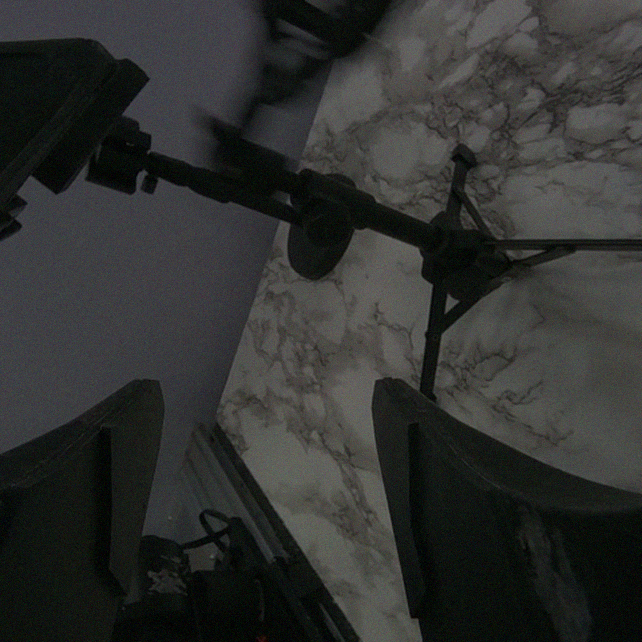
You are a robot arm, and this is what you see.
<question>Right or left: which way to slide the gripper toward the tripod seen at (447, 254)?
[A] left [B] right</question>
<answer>[B] right</answer>
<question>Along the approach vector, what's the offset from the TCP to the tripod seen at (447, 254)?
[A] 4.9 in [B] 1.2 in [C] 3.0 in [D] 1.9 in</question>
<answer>[A] 4.9 in</answer>
